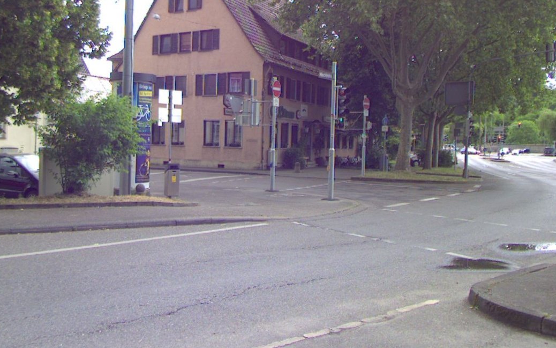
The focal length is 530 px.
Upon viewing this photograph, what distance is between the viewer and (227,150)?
33.4 meters

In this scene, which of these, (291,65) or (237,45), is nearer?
(237,45)

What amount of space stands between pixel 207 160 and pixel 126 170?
19.8m

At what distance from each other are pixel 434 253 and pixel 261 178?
52.7 feet

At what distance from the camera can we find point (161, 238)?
27.6ft

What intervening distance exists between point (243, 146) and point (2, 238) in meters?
25.7

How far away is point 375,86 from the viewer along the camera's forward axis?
3730 centimetres

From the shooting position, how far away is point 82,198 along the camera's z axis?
10.9 metres

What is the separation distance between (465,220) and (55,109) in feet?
30.9

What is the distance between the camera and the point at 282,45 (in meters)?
36.9

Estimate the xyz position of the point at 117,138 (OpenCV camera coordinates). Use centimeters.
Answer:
(-376, -80, 1190)

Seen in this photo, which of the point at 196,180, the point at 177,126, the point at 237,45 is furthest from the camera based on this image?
the point at 177,126

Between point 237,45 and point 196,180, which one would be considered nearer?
point 196,180

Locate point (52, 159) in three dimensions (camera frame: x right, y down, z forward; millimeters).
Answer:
(-5774, -339, 12885)

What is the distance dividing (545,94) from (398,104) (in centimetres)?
3145

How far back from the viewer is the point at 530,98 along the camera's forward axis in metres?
55.7

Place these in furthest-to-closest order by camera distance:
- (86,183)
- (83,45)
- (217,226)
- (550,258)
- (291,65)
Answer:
(291,65), (86,183), (83,45), (217,226), (550,258)

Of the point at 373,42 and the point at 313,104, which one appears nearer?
the point at 373,42

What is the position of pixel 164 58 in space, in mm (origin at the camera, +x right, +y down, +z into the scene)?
(-7837, -7662, 35326)

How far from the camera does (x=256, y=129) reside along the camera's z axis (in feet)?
107

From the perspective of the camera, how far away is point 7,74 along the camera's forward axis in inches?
398

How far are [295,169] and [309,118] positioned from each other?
9.99 metres

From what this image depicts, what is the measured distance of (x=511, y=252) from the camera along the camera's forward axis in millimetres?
8749
